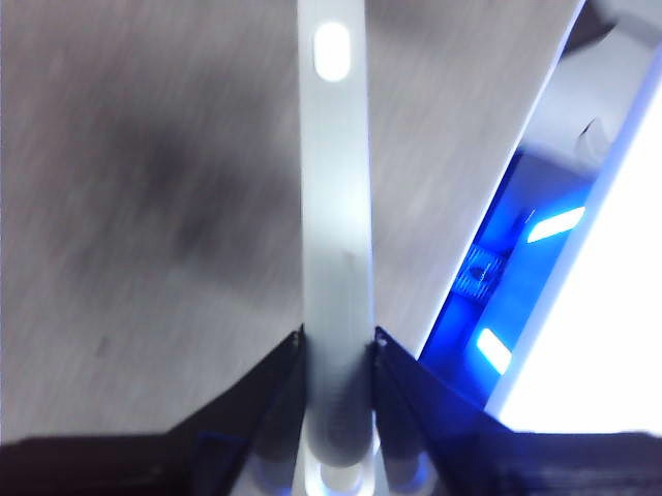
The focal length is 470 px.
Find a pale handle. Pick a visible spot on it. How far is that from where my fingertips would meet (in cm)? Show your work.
Where the fingertips would meet: pixel (338, 343), depth ≈ 13.3 cm
Pale handle: pixel (333, 207), depth ≈ 11.4 cm
Forward = object depth - fingertip depth = 11.4 - 13.3 = -1.9 cm
Right of the fingertips ≈ -0.1 cm
Down from the fingertips ≈ -3.7 cm
Distance = √(forward² + right² + down²) = √((-1.9)² + (-0.1)² + (-3.7)²) = 4.2 cm
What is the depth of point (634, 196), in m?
0.242
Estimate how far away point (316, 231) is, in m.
0.114
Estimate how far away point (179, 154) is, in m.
0.248
